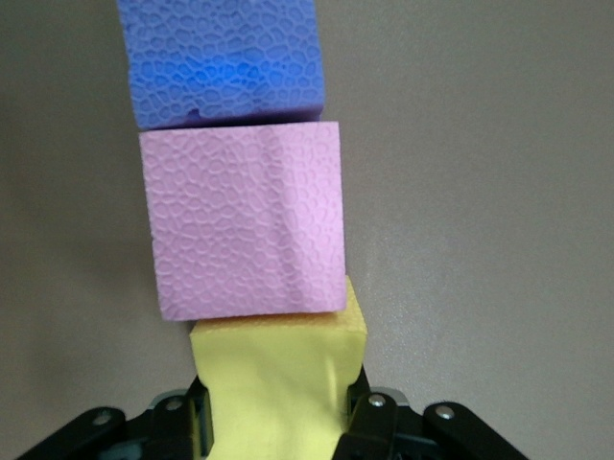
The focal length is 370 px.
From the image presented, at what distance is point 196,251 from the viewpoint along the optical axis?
0.108 meters

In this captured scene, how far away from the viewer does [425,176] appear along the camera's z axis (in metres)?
0.175

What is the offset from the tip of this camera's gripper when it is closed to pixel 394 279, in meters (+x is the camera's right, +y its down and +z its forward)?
(0.053, -0.036, 0.018)

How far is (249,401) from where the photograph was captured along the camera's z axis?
0.412 ft

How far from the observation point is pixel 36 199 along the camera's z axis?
6.65 inches

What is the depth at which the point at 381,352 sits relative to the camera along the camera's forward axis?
187 millimetres

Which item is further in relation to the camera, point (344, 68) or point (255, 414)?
point (344, 68)

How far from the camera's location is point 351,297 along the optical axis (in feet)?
0.463

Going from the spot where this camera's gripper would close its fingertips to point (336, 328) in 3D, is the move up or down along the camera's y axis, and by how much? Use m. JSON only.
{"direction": "up", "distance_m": 0.029}

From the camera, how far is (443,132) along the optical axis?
0.566 feet

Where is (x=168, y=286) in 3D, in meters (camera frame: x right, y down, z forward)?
(-0.042, 0.016, 0.109)

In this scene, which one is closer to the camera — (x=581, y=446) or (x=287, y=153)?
(x=287, y=153)

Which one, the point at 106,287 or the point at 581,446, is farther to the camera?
the point at 581,446

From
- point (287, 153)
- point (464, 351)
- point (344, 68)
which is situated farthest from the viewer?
point (464, 351)

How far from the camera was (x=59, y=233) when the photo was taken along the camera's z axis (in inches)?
6.74

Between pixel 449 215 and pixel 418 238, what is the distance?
0.018 metres

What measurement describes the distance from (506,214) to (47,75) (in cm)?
22.0

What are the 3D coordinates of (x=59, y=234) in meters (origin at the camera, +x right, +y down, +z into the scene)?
(-0.116, 0.001, 0.171)

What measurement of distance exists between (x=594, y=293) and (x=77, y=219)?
0.840 ft

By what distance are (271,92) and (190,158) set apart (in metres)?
0.030

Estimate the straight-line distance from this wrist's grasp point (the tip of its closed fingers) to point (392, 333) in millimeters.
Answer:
58

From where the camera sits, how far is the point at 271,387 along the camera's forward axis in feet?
0.408

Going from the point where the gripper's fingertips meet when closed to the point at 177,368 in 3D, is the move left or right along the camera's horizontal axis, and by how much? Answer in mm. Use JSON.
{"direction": "left", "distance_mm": 55}

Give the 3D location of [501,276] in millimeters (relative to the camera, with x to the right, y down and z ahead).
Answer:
(96, 22, 184)

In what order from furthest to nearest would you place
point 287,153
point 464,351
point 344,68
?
point 464,351 > point 344,68 > point 287,153

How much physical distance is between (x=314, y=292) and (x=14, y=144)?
15.6 centimetres

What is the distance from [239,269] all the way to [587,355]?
0.193 m
